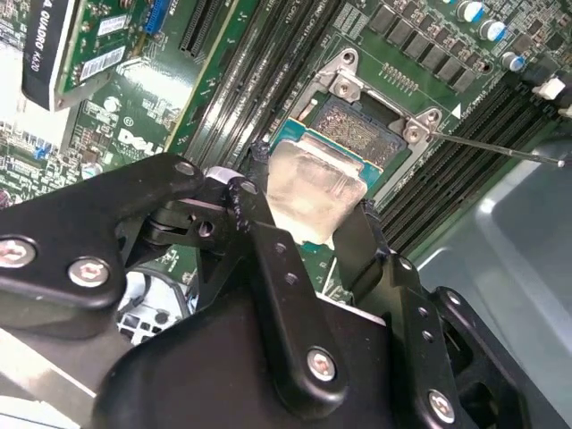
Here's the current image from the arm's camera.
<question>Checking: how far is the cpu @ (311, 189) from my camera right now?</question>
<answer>0.15 metres.</answer>
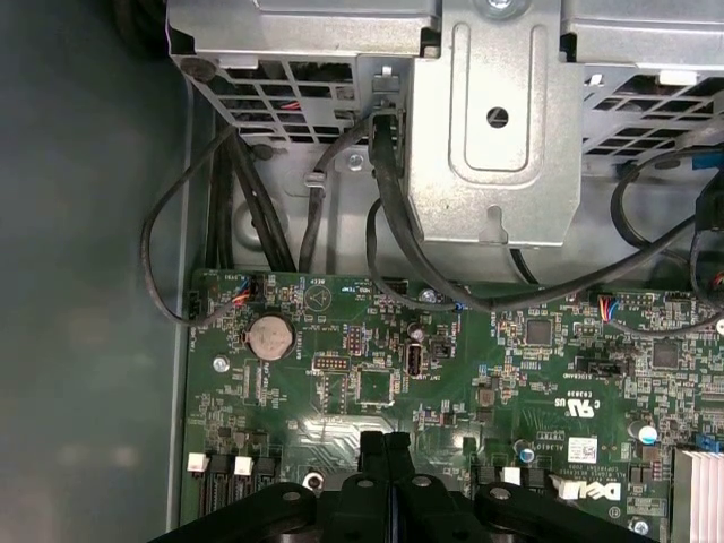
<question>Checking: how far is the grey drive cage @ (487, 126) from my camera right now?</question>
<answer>0.13 metres.</answer>
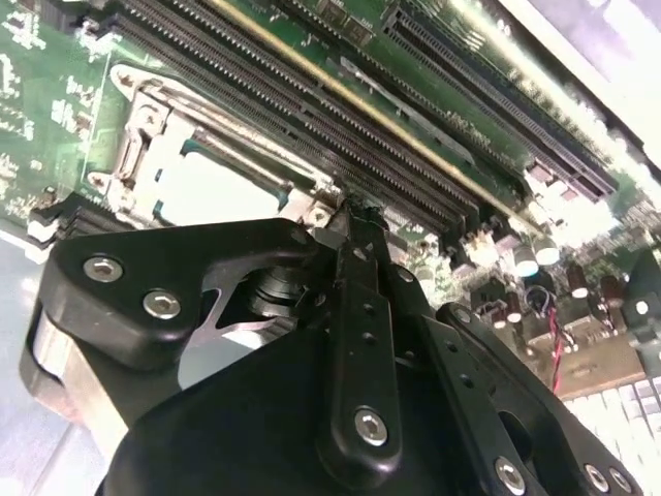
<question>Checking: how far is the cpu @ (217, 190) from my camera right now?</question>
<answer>0.16 metres.</answer>
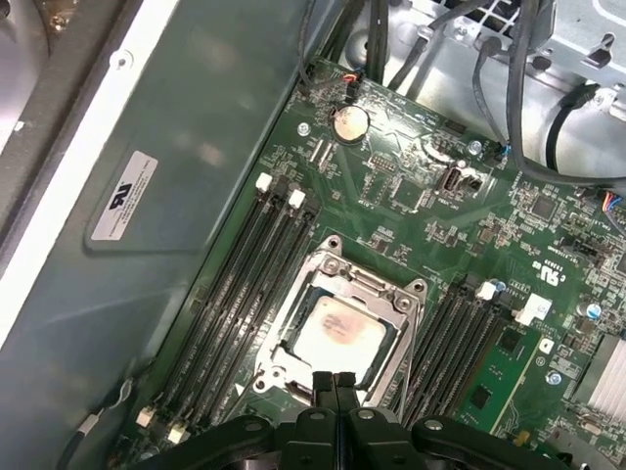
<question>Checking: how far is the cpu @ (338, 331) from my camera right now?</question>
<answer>0.22 metres.</answer>
